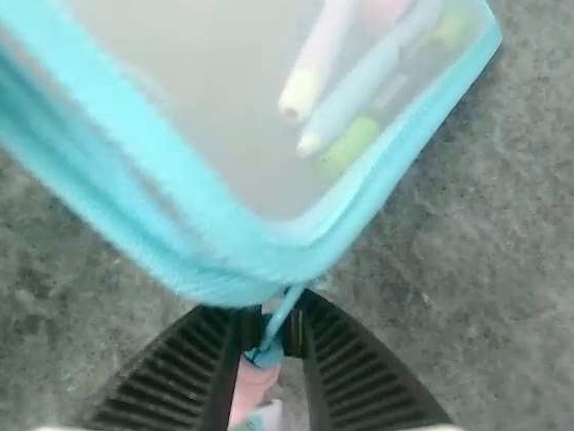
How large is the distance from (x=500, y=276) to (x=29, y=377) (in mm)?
216

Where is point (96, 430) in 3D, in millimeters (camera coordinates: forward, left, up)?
(78, 31, -35)

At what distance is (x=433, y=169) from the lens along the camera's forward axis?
227 millimetres

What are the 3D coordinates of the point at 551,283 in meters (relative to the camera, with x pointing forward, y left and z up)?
(0.226, -0.130, -0.033)

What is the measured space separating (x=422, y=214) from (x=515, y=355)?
0.265 ft

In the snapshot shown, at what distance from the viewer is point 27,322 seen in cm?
20.1

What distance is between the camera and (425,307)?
0.22 meters

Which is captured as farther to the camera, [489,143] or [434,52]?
[489,143]

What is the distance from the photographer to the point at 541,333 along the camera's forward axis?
22.3 centimetres

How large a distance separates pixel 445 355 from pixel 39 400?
17.8 centimetres

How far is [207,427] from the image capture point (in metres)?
0.09

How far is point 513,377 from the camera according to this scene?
219 millimetres

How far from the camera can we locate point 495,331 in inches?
8.68

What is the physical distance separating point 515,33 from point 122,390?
9.78 inches

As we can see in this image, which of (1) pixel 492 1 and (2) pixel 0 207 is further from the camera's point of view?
(1) pixel 492 1

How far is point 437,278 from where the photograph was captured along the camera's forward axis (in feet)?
0.72

